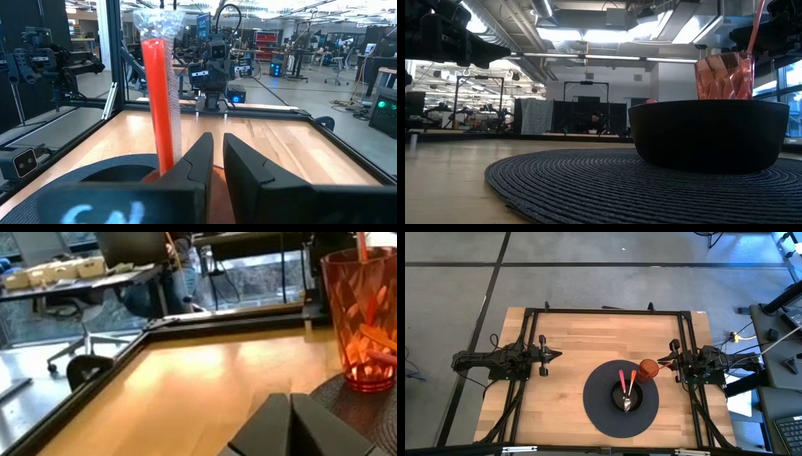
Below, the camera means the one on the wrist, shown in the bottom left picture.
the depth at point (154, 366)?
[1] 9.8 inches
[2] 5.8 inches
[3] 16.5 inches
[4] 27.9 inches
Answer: [4] 27.9 inches
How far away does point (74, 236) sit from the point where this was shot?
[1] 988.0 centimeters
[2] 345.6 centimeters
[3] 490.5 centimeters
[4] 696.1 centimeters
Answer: [2] 345.6 centimeters
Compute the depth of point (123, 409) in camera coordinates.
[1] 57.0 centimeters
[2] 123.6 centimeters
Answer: [1] 57.0 centimeters
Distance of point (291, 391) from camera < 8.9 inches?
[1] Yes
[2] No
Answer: [2] No
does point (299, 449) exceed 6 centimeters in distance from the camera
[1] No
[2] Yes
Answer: [2] Yes
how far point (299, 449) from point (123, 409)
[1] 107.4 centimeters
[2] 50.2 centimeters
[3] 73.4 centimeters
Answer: [2] 50.2 centimeters
